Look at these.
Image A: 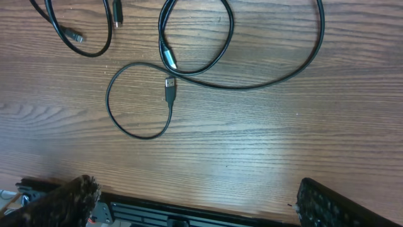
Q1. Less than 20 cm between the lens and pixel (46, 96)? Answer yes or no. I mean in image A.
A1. no

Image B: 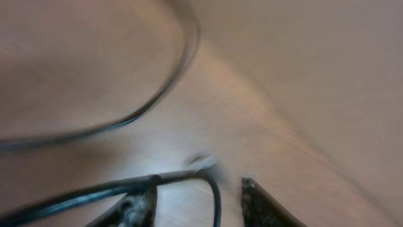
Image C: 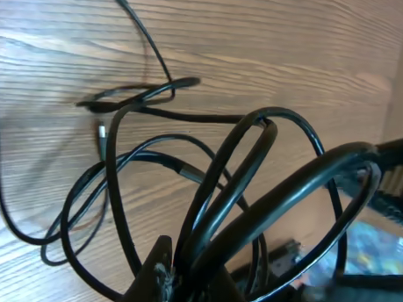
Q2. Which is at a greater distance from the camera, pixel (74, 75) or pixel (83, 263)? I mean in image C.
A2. Pixel (83, 263), I'd say.

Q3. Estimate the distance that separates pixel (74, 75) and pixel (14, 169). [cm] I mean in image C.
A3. About 10.4 cm, straight-line.

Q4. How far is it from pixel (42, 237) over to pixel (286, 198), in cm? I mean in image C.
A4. roughly 28.5 cm

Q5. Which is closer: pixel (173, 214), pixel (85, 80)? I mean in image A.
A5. I'd say pixel (85, 80).

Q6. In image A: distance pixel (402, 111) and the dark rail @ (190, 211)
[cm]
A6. It comes to 37.2 cm.

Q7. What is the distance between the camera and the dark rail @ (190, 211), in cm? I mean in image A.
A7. The camera is 40.8 cm from the dark rail @ (190, 211).

